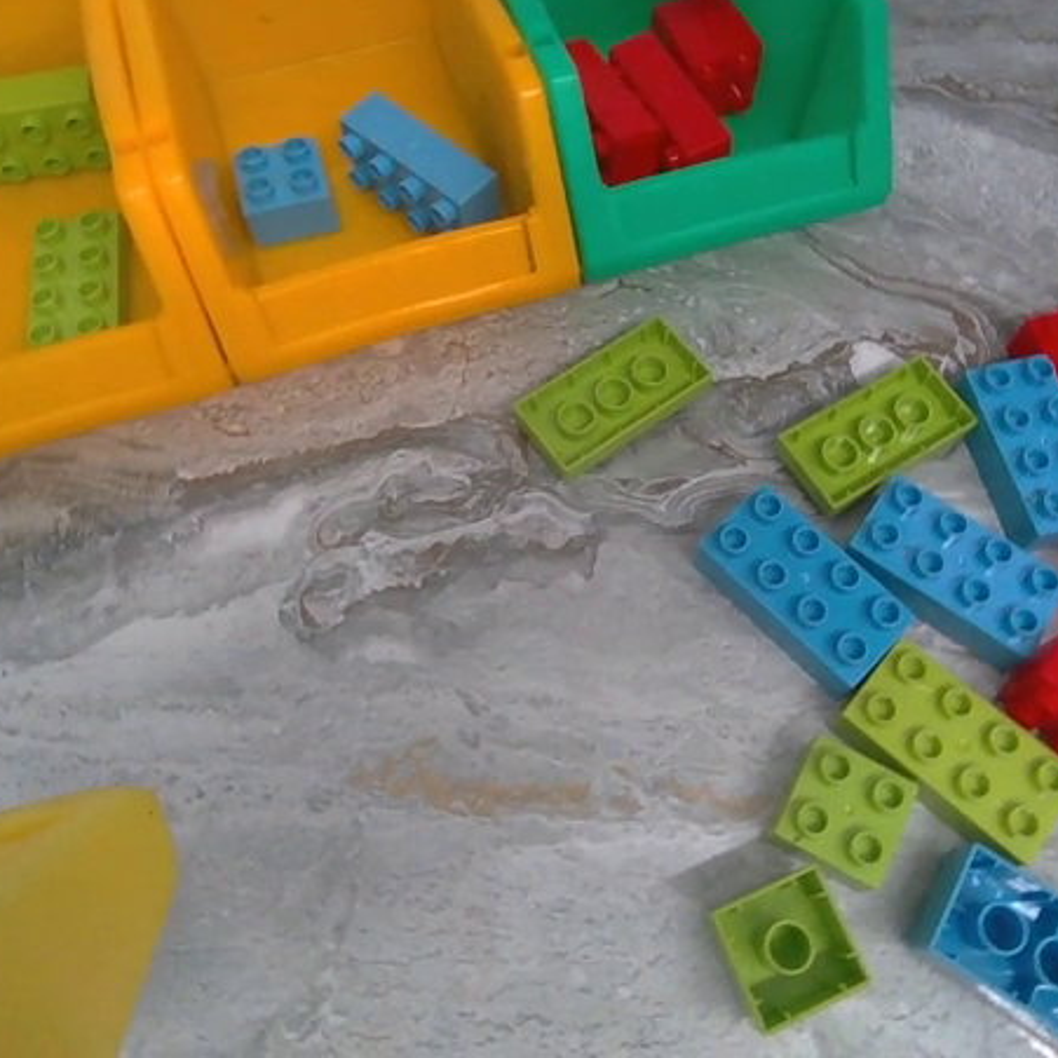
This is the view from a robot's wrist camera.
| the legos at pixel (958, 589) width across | 3.5 centimetres |
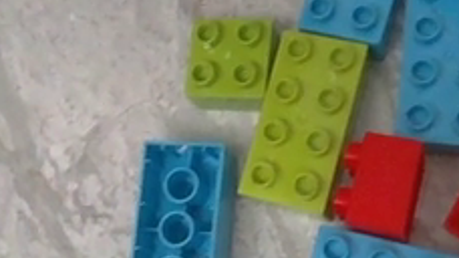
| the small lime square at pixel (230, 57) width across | 3.2 centimetres |
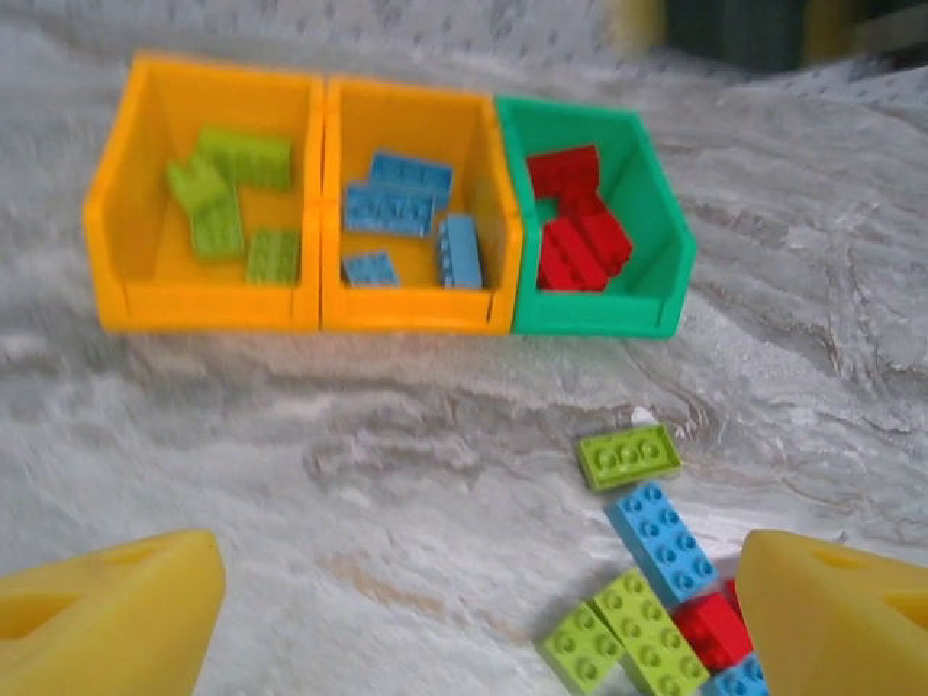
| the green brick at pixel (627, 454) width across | 3.3 centimetres |
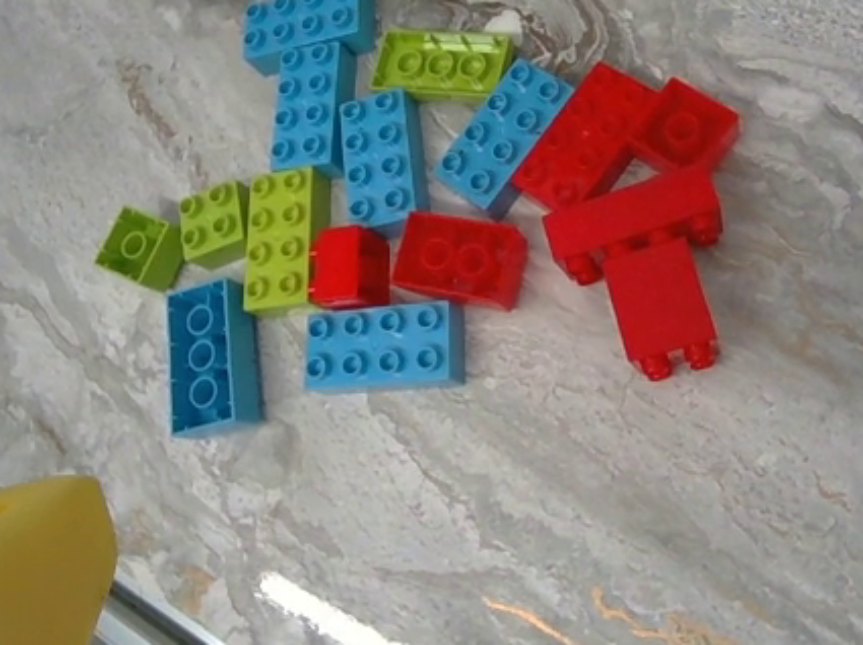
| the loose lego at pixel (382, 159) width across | 3.5 centimetres |
